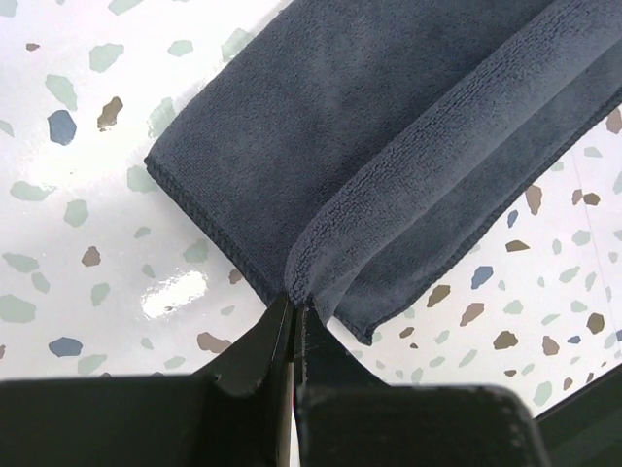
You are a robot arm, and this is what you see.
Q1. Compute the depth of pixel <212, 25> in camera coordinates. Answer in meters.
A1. It's roughly 0.178 meters from the lens.

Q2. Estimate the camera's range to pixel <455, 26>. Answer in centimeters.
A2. 19.5 centimeters from the camera.

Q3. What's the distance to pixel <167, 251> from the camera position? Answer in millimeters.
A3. About 201 millimeters from the camera.

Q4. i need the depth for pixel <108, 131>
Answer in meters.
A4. I'd say 0.180 meters.

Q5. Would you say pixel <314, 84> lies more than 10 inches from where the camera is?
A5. nope

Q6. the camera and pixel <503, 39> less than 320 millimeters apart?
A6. yep

